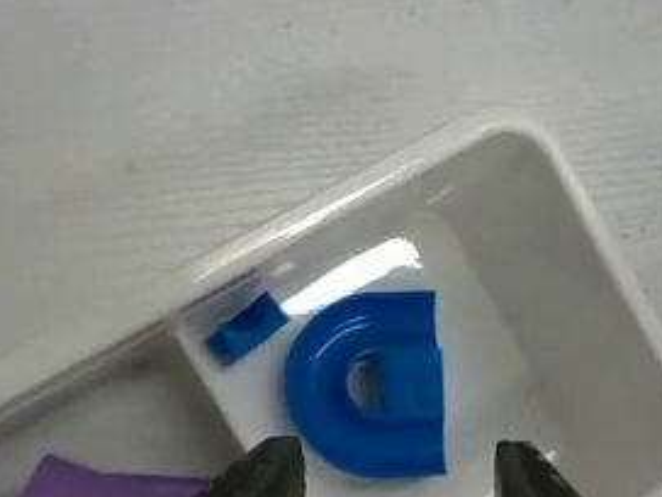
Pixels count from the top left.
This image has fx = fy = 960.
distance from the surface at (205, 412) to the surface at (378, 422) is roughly 45 millimeters
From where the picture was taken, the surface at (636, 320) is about 204 millimeters away.
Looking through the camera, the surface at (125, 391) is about 241 millimeters away.
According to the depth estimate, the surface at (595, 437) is 245 millimeters from the camera.
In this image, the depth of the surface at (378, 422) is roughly 233 millimeters.
